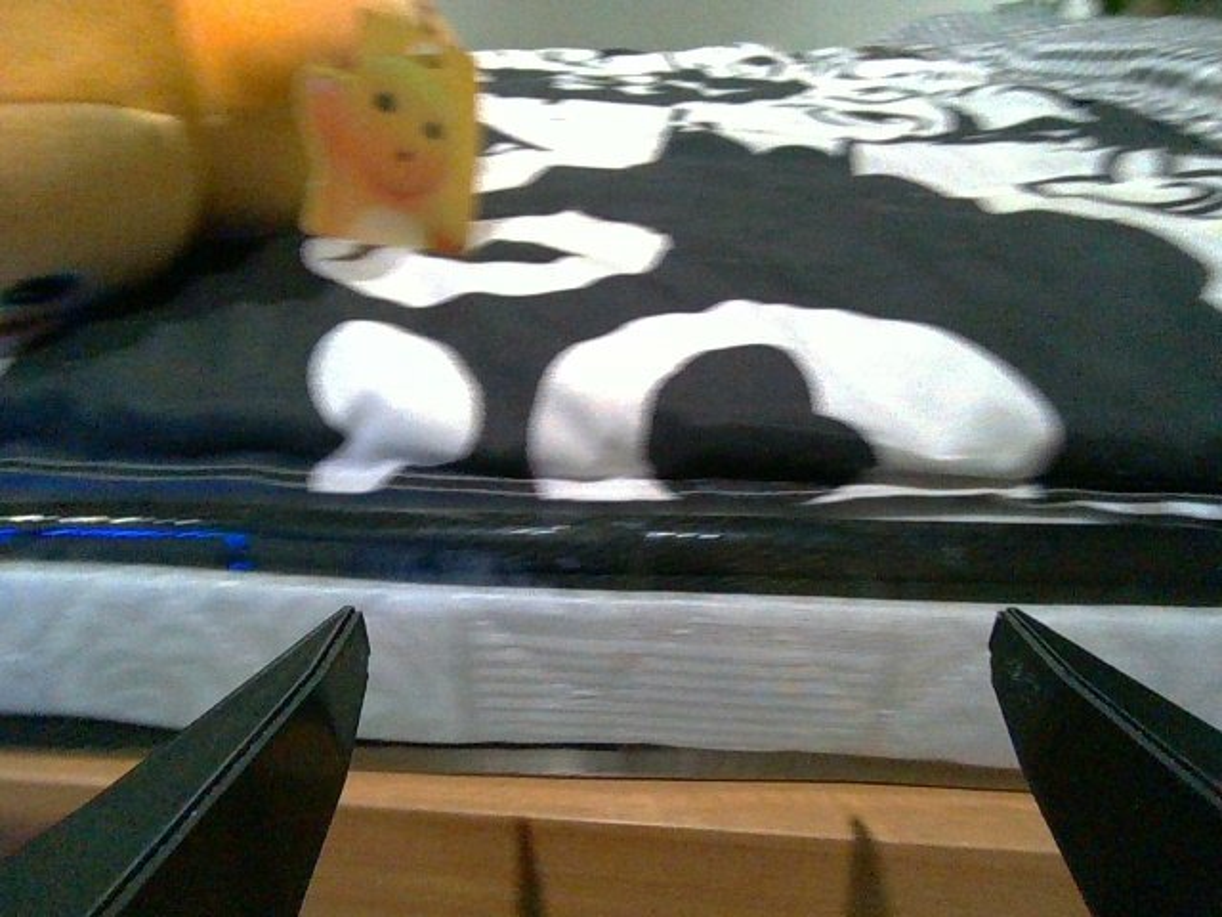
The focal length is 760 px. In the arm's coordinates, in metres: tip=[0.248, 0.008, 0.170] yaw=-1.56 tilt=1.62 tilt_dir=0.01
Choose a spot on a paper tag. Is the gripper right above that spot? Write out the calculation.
Paper tag: at (388, 125)
Going straight down, the gripper lands at: (670, 682)
Gap right in the picture ≈ -0.077 m
Gap up in the picture ≈ 0.187 m
Picture right, in the arm's axes = (cos(yaw), sin(yaw)) = (cos(-1.56), sin(-1.56)) = (0.011, -1.000)
Picture up, in the arm's axes = (-sin(yaw), cos(yaw)) = (1.000, 0.011)
Move = gap right · picture right + gap up · picture up = -0.077 · (0.011, -1.000) + 0.187 · (1.000, 0.011) = (0.186, 0.079) m
Target = tip + move = (0.248, 0.008) + (0.186, 0.079) = (0.434, 0.087) m
Distance to move = √(0.186² + 0.079²) = 0.202 m
Lined up (within 0.02 m)? 0.202 ≥ 0.02, so no
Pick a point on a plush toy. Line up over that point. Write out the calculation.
Plush toy: at (149, 134)
Going straight down, the gripper lands at: (670, 682)
Gap right in the picture ≈ -0.137 m
Gap up in the picture ≈ 0.154 m
Picture right, in the arm's axes = (cos(yaw), sin(yaw)) = (cos(-1.56), sin(-1.56)) = (0.011, -1.000)
Picture up, in the arm's axes = (-sin(yaw), cos(yaw)) = (1.000, 0.011)
Move = gap right · picture right + gap up · picture up = -0.137 · (0.011, -1.000) + 0.154 · (1.000, 0.011) = (0.152, 0.139) m
Target = tip + move = (0.248, 0.008) + (0.152, 0.139) = (0.400, 0.147) m
Distance to move = √(0.152² + 0.139²) = 0.206 m
Lined up before moving (within 0.02 m)? 0.206 ≥ 0.02, so no
